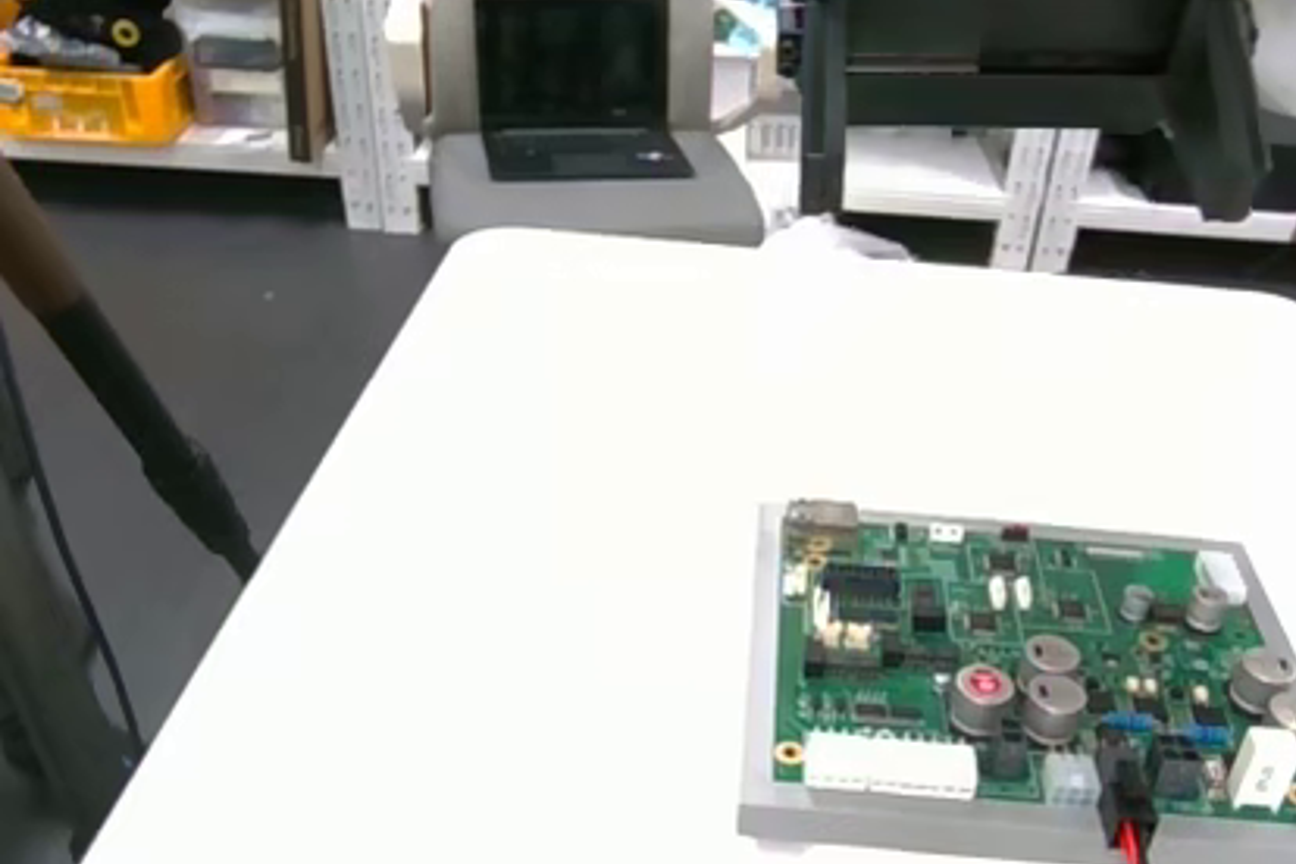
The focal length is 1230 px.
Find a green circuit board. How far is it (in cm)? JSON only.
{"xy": [859, 624], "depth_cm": 43.4}
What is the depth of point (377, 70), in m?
2.422
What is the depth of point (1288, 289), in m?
2.693
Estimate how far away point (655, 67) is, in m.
1.924
